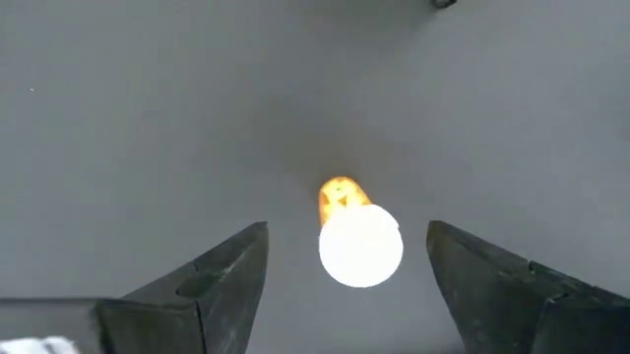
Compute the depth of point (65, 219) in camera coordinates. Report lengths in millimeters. 157 millimeters
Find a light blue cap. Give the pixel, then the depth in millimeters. I can't see the light blue cap here.
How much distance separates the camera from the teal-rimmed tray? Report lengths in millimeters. I can't see the teal-rimmed tray here.
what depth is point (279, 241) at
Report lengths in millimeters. 164 millimeters
